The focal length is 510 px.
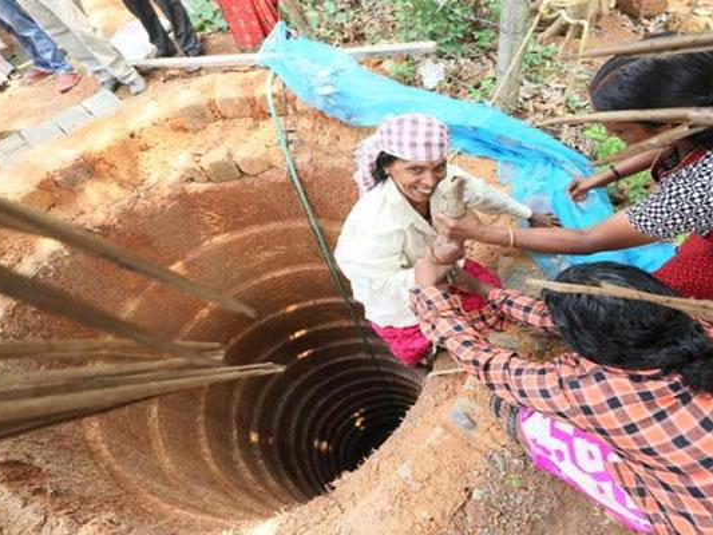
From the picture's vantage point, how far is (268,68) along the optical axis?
4.06 m

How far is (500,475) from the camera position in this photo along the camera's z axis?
2.13m

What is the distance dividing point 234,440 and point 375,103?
3.55 meters

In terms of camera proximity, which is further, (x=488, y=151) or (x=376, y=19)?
(x=376, y=19)

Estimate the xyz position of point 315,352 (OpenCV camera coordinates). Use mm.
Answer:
(-474, 991, 5999)

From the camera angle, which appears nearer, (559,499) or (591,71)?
(559,499)

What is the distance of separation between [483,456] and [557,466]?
322 mm

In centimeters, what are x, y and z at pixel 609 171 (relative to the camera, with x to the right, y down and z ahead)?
(138, -52, 270)

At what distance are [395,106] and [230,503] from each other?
9.44 feet

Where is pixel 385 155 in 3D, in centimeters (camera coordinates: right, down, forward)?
(14, -50, 230)

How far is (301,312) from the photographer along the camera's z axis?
17.9ft

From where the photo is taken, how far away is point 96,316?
2.25 feet

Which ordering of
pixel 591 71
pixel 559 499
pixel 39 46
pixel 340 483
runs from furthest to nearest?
1. pixel 39 46
2. pixel 591 71
3. pixel 340 483
4. pixel 559 499

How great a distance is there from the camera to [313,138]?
12.5 ft

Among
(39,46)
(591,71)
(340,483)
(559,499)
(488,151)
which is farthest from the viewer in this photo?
(39,46)

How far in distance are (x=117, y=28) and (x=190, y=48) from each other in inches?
61.7

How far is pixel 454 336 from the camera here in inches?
74.7

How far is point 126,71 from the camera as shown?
4.33m

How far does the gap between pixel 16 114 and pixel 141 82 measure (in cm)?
131

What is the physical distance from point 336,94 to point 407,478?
8.04ft

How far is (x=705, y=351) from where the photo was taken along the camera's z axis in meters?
1.33

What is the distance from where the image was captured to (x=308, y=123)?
3.81m

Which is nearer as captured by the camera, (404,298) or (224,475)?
(404,298)
